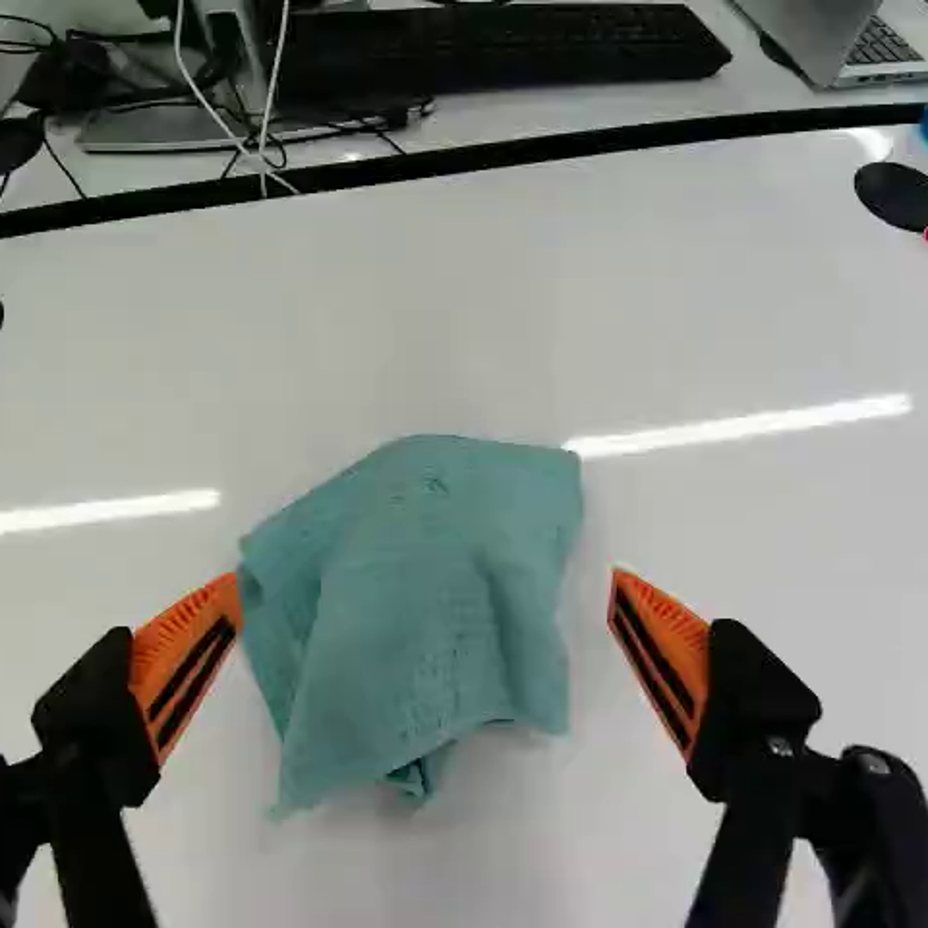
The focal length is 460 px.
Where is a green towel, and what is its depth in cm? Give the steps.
Pixel: (418, 598)
Endpoints: (400, 439), (434, 787)
Apparent size = √((434 - 400)² + (787 - 439)²) = 350 px
Physical size ≈ 19.6 cm
Distance = focal length × physical size / apparent size = 460 × 19.6 / 350 = 25.8 cm
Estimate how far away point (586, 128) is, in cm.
42.6
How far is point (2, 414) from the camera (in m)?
0.34
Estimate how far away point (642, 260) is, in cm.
37.3
